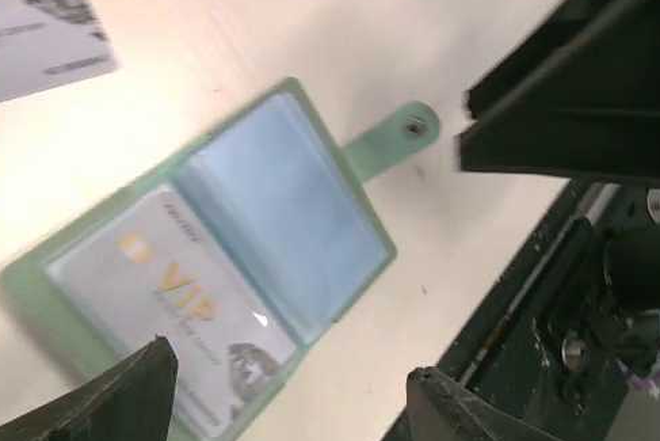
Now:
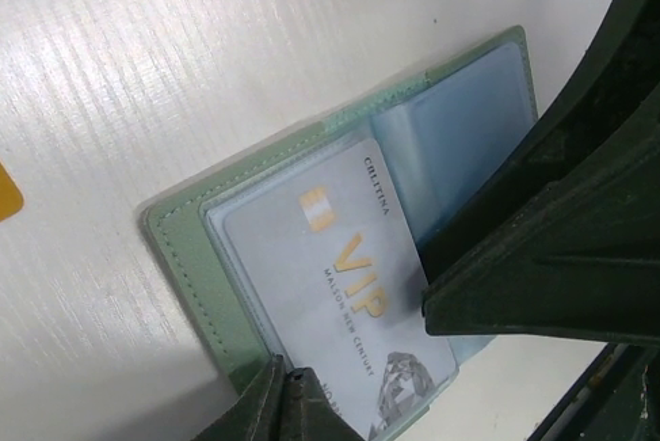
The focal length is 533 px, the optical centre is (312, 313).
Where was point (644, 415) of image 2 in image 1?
[545, 363]
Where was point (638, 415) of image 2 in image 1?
[539, 364]
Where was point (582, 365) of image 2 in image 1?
[452, 328]
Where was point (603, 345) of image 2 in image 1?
[473, 307]
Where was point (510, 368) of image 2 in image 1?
[369, 341]
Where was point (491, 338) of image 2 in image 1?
[334, 319]
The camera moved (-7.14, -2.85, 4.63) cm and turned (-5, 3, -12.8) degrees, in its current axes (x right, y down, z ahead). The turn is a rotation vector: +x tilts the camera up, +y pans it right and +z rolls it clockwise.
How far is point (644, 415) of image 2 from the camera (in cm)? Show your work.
In image 1: (545, 363)
Lens distortion: small
With the camera's turn undone = (545, 363) rotated by (5, -3, 12.8) degrees = (500, 362)
Parallax in x = 500 - 644 = -144 px
Pixels from centre = 500 - 312 = 188 px
Depth = (focal length * move right - pixels from centre * move ahead) / parallax = (533 * (-7.14) - 188 * 4.63) / (-144) = (-3805.62 - 870.44) / (-144) = -4676.06 / (-144) = 32.5 cm
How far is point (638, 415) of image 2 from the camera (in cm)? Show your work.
In image 1: (539, 364)
Lens distortion: small
With the camera's turn undone = (539, 364) rotated by (5, -3, 12.8) degrees = (494, 362)
Parallax in x = 494 - 638 = -144 px
Pixels from centre = 494 - 312 = 182 px
Depth = (focal length * move right - pixels from centre * move ahead) / parallax = (533 * (-7.14) - 182 * 4.63) / (-144) = (-3805.62 - 842.66) / (-144) = -4648.28 / (-144) = 32.3 cm
